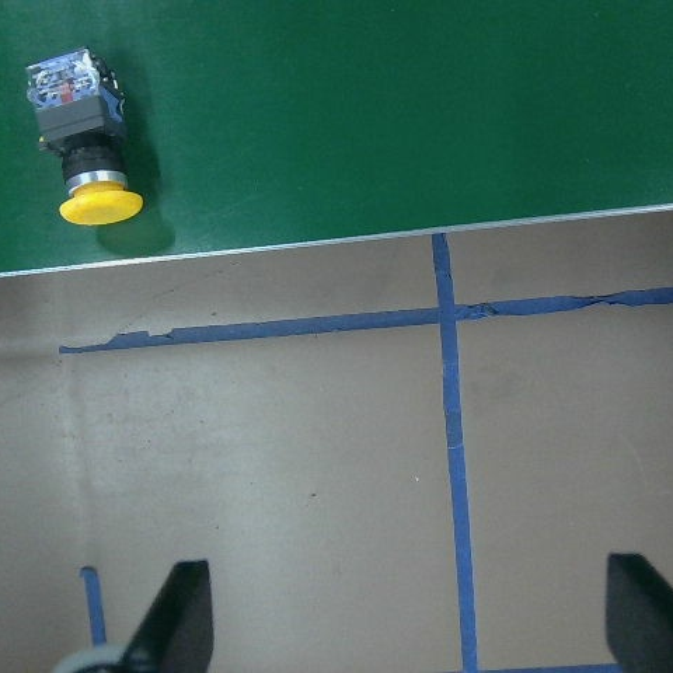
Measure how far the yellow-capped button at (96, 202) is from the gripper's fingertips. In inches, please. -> 9.4
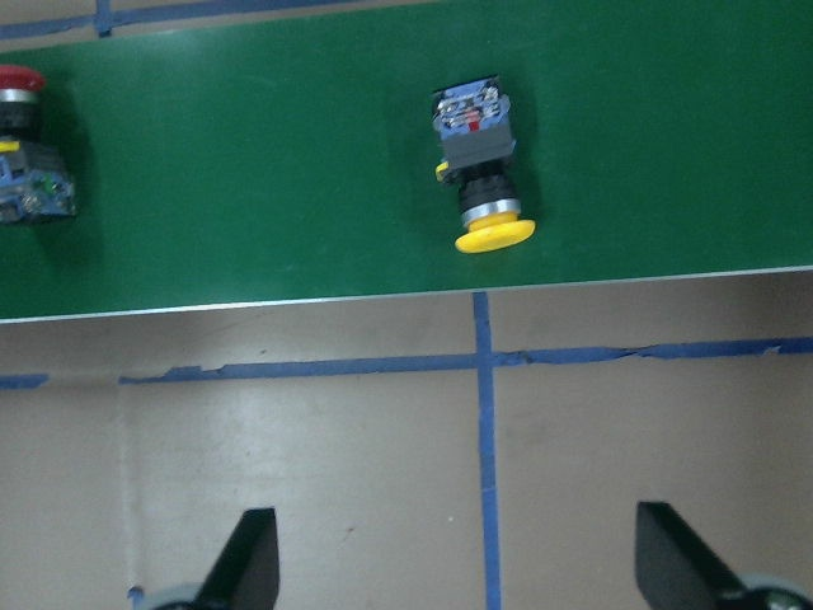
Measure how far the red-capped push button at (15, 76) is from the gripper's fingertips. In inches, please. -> 12.3
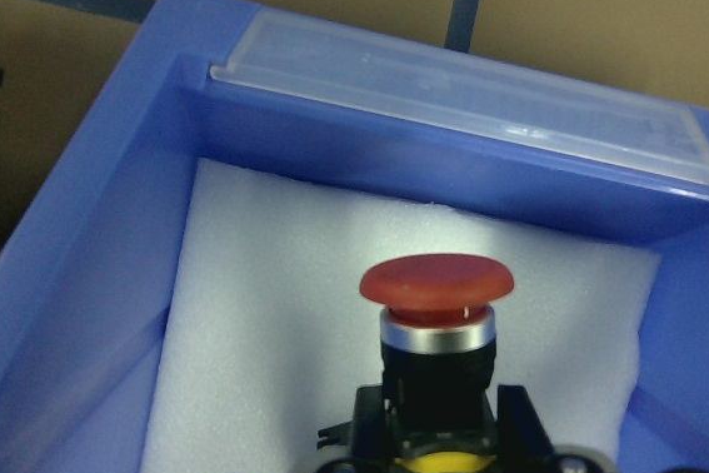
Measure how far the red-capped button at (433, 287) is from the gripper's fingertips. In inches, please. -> 1.9
